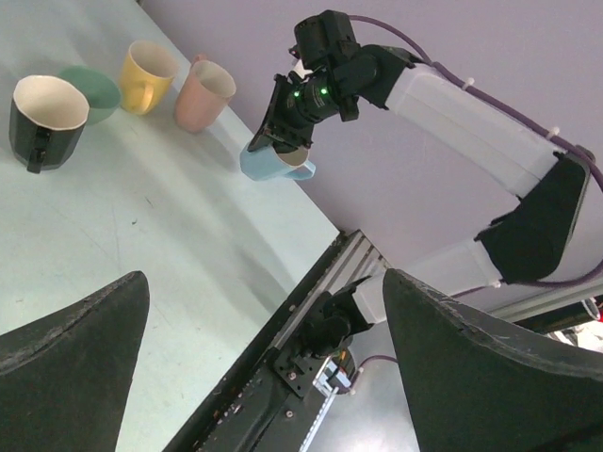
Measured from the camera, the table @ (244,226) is 71.7 centimeters away.
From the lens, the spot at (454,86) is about 44.1 centimeters away.
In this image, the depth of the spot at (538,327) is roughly 89.5 centimeters.
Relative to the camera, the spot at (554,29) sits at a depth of 59.9 centimeters.
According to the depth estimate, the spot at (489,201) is 75.6 centimeters from the camera.
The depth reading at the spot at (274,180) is 83.0 centimeters.
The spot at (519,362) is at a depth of 7.1 centimeters.
